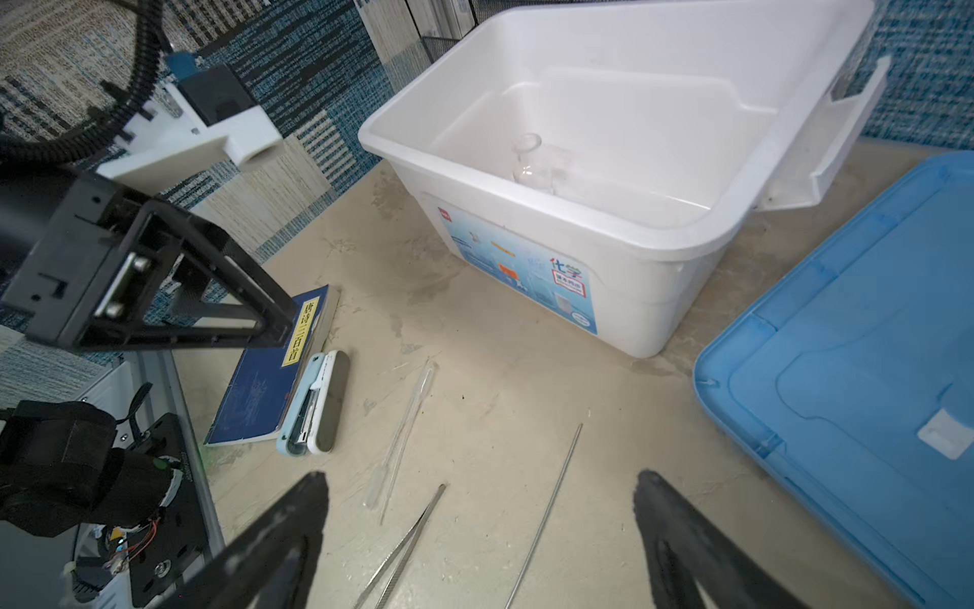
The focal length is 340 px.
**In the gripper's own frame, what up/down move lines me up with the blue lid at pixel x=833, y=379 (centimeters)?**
7.3 centimeters down

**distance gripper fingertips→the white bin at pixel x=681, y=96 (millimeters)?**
365 millimeters

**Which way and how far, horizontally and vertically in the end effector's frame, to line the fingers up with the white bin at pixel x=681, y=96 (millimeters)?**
188 millimeters to the right, 103 millimeters up

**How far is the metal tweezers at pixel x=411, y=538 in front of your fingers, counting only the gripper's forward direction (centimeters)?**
11.0 centimeters

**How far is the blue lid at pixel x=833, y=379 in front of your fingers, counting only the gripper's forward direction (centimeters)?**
13.4 centimeters

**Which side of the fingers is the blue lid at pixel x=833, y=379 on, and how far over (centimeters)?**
25.9 centimeters to the right

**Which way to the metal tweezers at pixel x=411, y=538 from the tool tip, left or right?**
left

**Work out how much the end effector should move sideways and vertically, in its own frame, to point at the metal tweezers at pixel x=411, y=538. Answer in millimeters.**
56 millimeters to the left, 206 millimeters down

